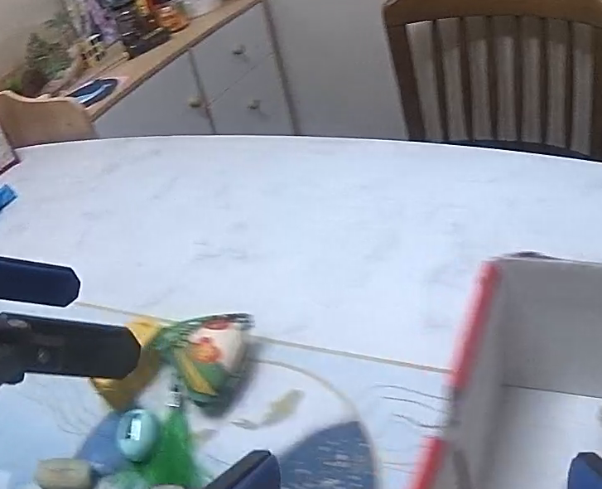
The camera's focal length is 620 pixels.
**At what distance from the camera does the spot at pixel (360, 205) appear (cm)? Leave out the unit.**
60.5

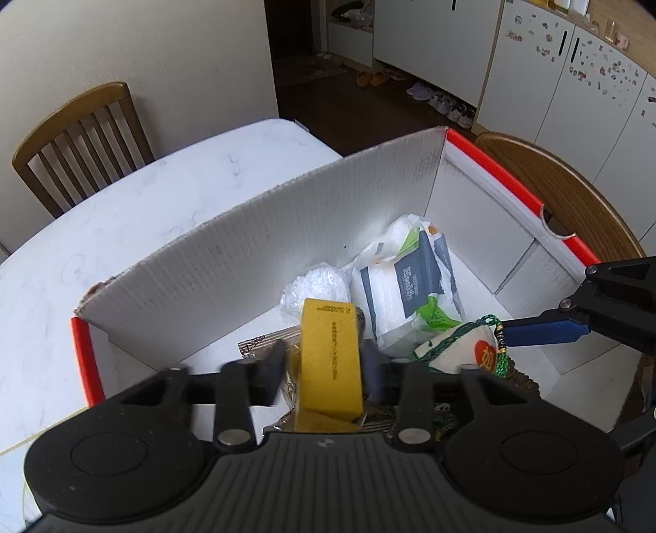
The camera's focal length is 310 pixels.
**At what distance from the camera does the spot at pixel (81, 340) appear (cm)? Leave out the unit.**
12.2

